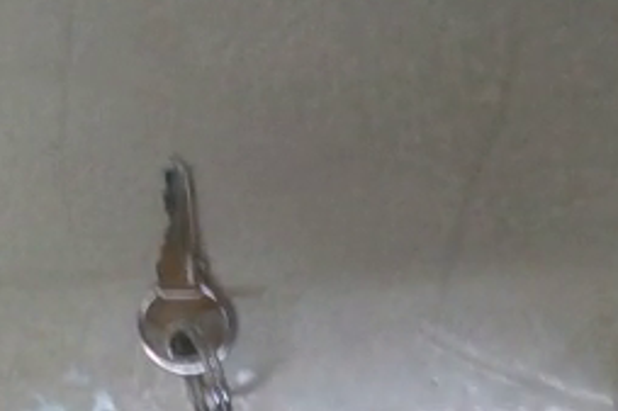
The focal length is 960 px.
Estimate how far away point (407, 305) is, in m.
0.132
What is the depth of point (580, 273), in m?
0.123
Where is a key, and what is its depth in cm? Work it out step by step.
Position in the image: (183, 280)
Opposite edges: (187, 164), (187, 375)
Size in pixels = 375 − 164 = 211 px
Actual size ≈ 3.2 cm
Distance = focal length × actual size / size in pixels = 960 × 3.2 / 211 = 14.6 cm
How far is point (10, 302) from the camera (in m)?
0.151
